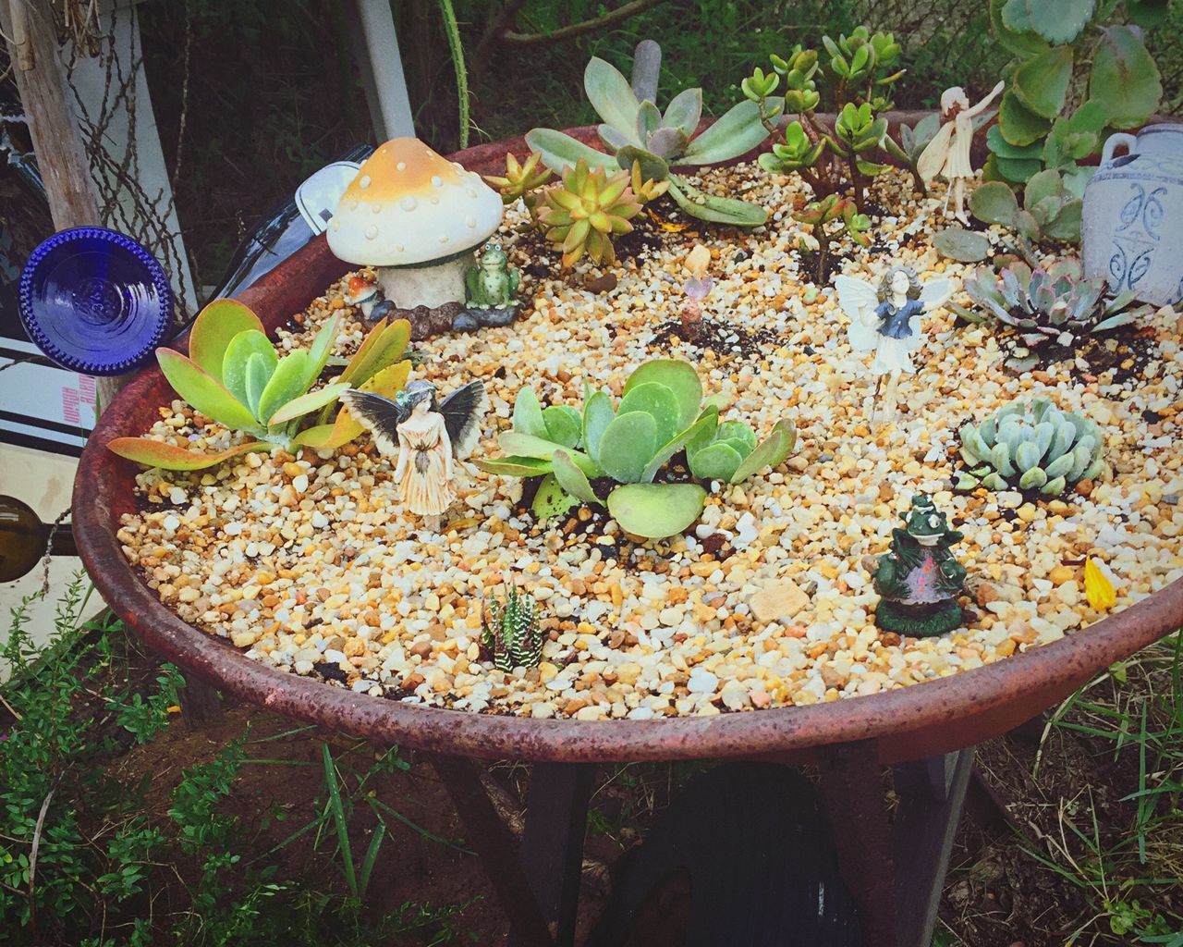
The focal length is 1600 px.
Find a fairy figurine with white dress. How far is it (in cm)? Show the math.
Pixel: (890, 325)
Endpoints: (880, 419), (895, 266)
Apparent size = √((895 - 880)² + (419 - 266)²) = 154 px
Physical size ≈ 10.9 cm
Depth = focal length × physical size / apparent size = 1600 × 10.9 / 154 = 113.2 cm
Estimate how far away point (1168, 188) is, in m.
1.207
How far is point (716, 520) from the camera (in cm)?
112.5
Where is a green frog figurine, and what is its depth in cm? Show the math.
Pixel: (920, 575)
Endpoints: (915, 637), (928, 496)
Apparent size = √((928 - 915)² + (637 - 496)²) = 142 px
Physical size ≈ 8.8 cm
Depth = focal length × physical size / apparent size = 1600 × 8.8 / 142 = 99.2 cm
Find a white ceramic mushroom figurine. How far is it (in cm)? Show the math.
Pixel: (414, 223)
Endpoints: (366, 160), (463, 301)
Apparent size = √((463 - 366)² + (301 - 160)²) = 171 px
Physical size ≈ 13.4 cm
Depth = focal length × physical size / apparent size = 1600 × 13.4 / 171 = 125.4 cm
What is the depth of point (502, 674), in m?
1.021
